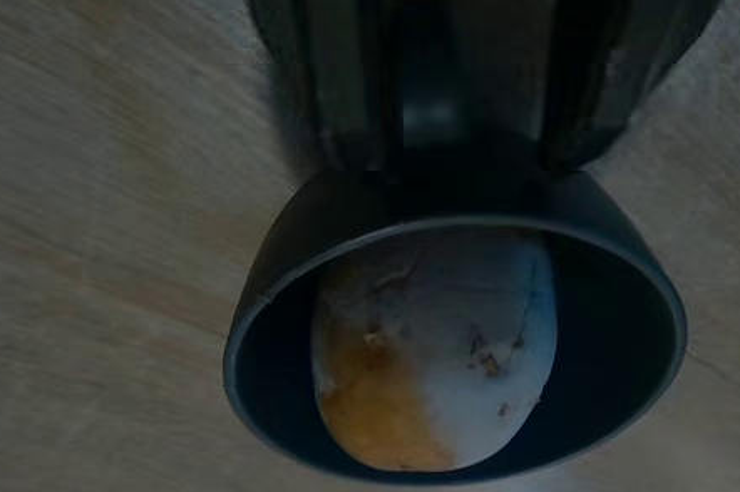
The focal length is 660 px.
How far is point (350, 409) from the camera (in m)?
0.12
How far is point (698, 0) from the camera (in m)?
0.07
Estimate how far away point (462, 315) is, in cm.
11.8
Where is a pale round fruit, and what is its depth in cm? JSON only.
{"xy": [434, 322], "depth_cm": 11.7}
